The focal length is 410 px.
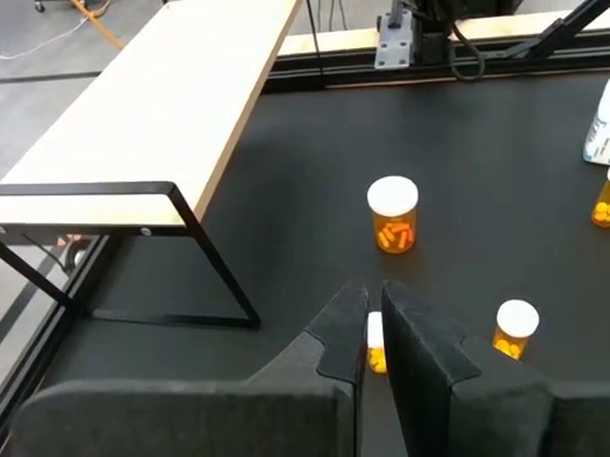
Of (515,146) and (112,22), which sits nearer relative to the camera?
(515,146)

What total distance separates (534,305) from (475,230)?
94 millimetres

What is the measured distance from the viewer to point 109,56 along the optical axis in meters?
3.139

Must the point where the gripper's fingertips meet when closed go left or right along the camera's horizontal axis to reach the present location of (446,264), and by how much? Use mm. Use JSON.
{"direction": "right", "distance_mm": 119}

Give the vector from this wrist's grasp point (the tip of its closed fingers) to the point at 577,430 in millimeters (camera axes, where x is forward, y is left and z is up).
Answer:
(-75, -6, 3)

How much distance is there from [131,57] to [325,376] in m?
0.511

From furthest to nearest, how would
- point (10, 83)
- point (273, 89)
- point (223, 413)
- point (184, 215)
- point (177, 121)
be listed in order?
point (10, 83), point (273, 89), point (177, 121), point (184, 215), point (223, 413)

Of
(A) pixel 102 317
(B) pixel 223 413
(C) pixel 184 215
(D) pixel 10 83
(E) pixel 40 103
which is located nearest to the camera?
(B) pixel 223 413

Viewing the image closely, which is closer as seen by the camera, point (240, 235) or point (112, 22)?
point (240, 235)

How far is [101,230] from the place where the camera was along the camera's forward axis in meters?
0.303

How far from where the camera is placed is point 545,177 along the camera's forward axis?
0.431 metres

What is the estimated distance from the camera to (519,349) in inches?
11.74

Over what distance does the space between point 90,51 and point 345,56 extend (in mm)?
3315

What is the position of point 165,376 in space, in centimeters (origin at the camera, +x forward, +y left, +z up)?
(37.8, 12.5, -13.4)

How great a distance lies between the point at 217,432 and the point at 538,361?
349 mm

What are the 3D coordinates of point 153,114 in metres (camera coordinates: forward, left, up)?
(0.386, 0.138, 0.104)

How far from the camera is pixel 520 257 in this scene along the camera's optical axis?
37.6 cm

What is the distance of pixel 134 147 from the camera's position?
1.168ft

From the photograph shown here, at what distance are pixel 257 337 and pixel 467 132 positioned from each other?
352mm

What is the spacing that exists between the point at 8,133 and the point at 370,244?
295.0cm

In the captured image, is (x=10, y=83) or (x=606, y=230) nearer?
(x=606, y=230)

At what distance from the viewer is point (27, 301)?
5.514 ft

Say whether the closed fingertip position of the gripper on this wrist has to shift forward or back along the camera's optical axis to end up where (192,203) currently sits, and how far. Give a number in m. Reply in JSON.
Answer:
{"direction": "forward", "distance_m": 0.186}

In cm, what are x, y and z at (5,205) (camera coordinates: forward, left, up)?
(33.5, 23.2, 1.8)

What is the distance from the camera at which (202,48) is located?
458 millimetres

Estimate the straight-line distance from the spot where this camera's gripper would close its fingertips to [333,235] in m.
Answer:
0.335

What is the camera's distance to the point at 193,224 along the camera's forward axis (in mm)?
279
